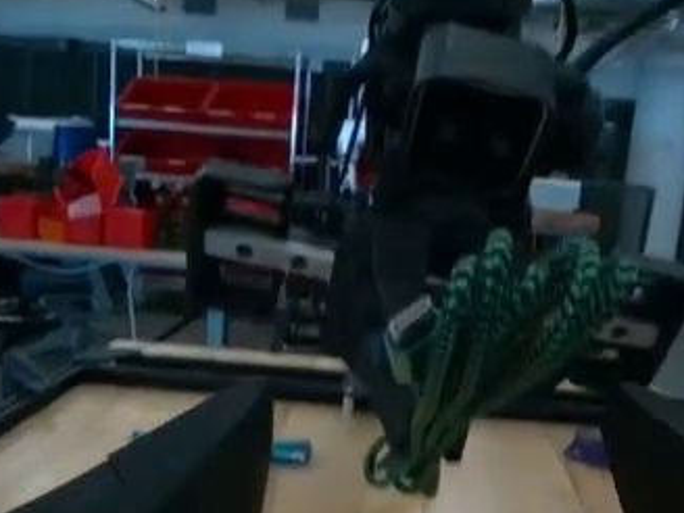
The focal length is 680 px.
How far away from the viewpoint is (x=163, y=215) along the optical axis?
2376mm

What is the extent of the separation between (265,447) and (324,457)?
0.55 metres

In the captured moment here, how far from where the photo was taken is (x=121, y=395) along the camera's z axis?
0.77 m

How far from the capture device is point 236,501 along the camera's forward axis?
0.09 metres

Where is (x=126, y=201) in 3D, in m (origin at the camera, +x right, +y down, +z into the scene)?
(-0.752, -0.189, 2.444)

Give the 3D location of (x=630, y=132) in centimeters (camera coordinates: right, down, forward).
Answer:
(211.3, -90.4, 485.1)

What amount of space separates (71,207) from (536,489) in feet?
6.67

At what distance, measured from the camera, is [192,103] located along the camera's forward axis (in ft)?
14.67

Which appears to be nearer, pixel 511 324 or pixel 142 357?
pixel 511 324

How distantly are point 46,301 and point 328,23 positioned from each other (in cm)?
286.7

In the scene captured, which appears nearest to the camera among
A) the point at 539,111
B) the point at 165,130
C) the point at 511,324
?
the point at 511,324

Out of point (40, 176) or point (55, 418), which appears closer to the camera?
point (55, 418)

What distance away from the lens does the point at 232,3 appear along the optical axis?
204.93 inches

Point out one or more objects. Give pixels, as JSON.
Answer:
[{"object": "green cable", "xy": [480, 365]}]

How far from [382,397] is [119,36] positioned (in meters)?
5.57

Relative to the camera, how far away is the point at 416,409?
0.18 metres

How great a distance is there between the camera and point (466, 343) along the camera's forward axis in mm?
151

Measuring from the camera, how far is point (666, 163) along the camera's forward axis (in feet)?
15.81
